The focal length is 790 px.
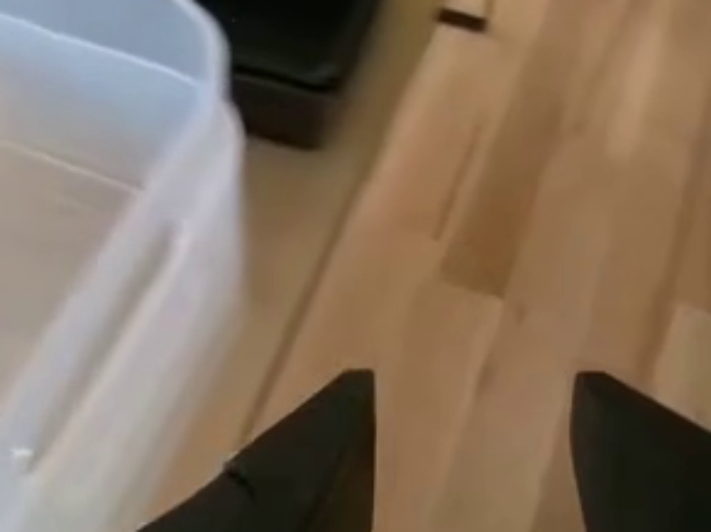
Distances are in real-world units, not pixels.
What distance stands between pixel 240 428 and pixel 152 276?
0.269ft

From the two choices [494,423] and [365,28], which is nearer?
[365,28]

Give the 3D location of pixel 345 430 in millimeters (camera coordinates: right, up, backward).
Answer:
(-1, -17, -84)

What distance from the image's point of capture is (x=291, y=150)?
0.283 metres

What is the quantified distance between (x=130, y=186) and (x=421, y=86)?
27.0cm

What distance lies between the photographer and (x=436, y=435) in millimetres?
385

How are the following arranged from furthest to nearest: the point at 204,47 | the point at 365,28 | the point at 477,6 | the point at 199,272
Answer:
the point at 477,6 → the point at 365,28 → the point at 199,272 → the point at 204,47

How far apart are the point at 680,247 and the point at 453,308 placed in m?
0.134

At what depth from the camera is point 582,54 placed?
0.495 meters

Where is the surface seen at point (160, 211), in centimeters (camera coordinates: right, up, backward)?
(-3.9, 1.1, -16.3)

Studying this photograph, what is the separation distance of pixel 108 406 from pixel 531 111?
0.364 metres

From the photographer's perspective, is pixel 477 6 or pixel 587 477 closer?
pixel 587 477

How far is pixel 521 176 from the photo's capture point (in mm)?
453

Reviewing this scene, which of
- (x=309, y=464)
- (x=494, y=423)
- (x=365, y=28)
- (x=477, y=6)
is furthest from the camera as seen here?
(x=477, y=6)

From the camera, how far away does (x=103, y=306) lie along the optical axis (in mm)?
151

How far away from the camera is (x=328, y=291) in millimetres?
422

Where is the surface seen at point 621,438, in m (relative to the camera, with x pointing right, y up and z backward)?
(0.029, -0.019, -0.084)

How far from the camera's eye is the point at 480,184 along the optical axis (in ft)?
1.482

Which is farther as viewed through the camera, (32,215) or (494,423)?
(494,423)

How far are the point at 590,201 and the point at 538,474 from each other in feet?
0.529

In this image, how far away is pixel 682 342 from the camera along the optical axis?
0.402 meters

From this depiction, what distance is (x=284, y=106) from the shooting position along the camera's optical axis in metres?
0.256

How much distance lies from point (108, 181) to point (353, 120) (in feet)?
0.289
